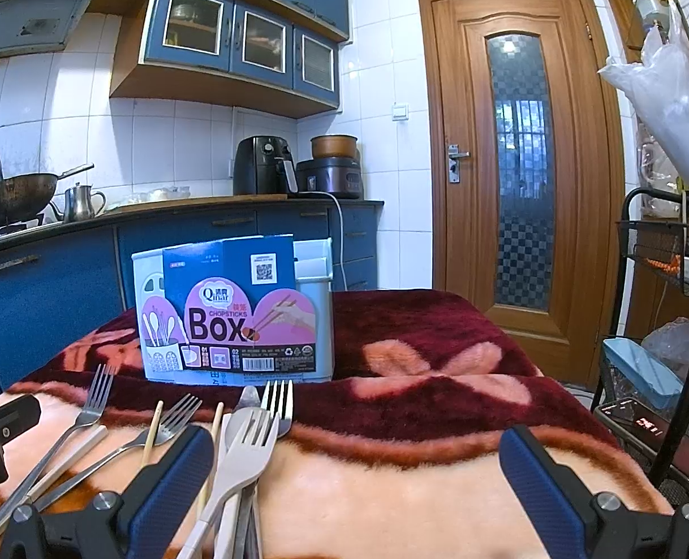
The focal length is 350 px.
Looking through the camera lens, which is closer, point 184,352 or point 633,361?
point 184,352

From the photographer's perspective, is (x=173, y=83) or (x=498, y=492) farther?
(x=173, y=83)

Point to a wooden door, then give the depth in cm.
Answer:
(517,174), 131.9 cm

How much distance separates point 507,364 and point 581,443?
5.80 inches

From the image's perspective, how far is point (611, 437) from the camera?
0.159m

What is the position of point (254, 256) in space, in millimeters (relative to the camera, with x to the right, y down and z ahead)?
(-70, -19, 263)

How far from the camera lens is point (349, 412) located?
0.747 feet

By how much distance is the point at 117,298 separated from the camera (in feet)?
2.329

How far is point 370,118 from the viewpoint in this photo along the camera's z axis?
5.379 ft

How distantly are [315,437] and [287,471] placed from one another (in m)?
0.035

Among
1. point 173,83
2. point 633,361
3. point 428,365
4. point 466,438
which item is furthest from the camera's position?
point 173,83

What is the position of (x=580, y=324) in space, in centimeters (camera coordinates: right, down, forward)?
(102.0, 15.9, 124.0)

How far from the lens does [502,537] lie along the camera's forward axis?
110 mm

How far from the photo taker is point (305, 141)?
6.148ft

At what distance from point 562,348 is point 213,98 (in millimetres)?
1906

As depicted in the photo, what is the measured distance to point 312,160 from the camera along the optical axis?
1565mm

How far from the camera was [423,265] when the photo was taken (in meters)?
1.631

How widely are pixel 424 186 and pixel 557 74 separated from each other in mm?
854
